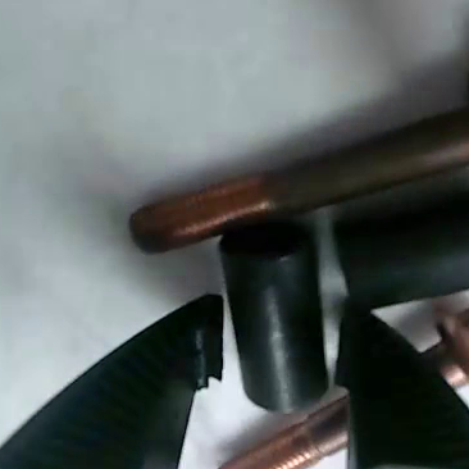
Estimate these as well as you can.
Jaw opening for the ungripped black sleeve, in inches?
0.7
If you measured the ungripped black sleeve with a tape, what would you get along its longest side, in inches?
1.5
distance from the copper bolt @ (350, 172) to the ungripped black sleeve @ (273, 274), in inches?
0.9
